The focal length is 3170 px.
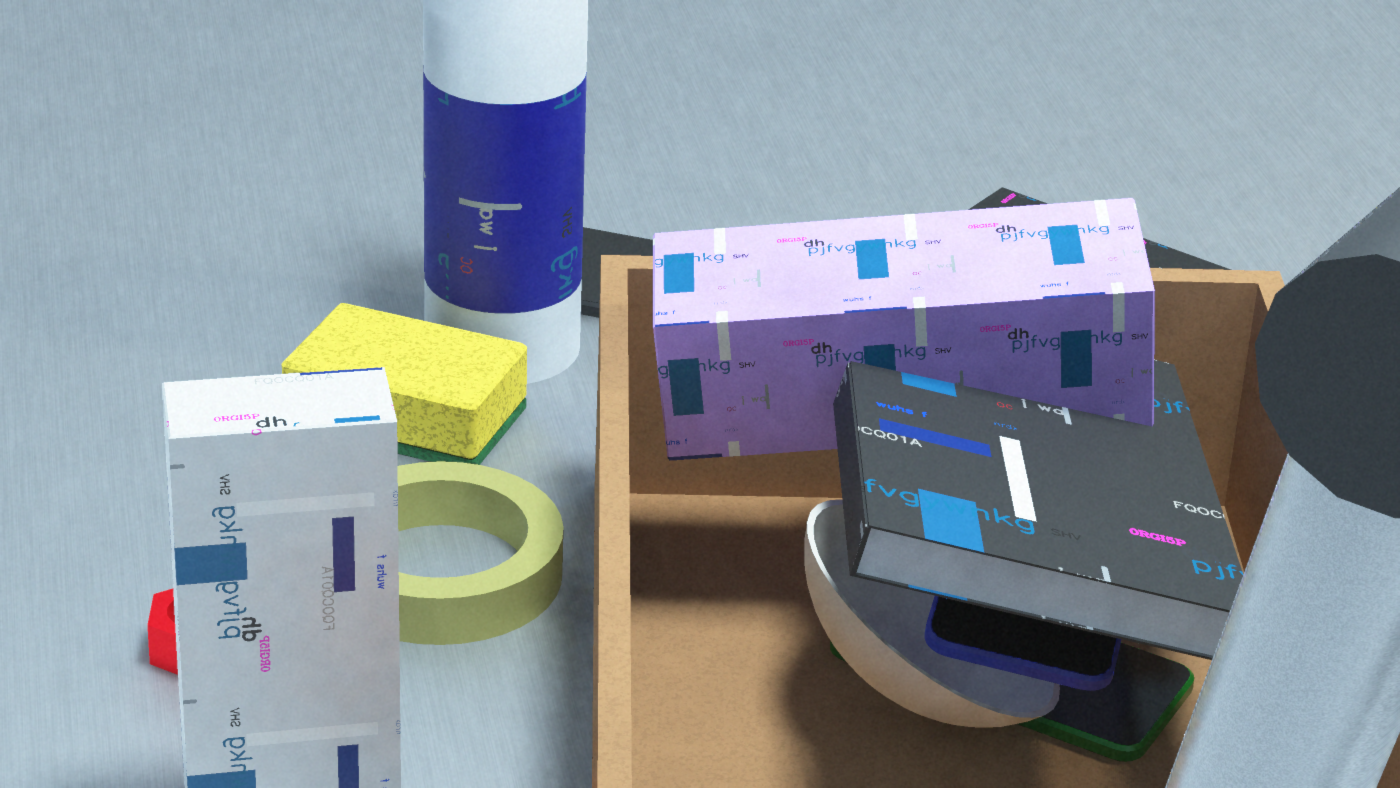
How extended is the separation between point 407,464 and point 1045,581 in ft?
1.168

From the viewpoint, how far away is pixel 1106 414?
130.6 cm

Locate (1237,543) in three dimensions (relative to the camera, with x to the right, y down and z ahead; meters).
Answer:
(0.241, 0.067, 1.422)

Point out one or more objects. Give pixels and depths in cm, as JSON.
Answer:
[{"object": "book", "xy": [1036, 507], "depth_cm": 121.2}]

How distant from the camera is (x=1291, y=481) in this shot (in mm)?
661

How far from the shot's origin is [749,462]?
1.433 m

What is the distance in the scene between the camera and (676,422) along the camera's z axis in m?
1.306

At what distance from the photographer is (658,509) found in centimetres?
143.0

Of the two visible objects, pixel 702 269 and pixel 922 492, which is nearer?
pixel 922 492

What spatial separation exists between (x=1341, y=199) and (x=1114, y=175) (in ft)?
0.405

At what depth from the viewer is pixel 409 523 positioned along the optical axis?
55.63 inches

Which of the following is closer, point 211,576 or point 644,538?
point 211,576

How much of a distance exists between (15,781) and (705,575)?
313 mm

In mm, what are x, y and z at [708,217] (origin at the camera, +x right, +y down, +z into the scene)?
(4, -93, 1678)

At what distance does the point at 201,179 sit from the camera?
169.1 centimetres

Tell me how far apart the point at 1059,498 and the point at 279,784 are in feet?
1.048

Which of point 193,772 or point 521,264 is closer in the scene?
point 193,772

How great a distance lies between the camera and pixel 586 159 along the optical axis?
68.08 inches
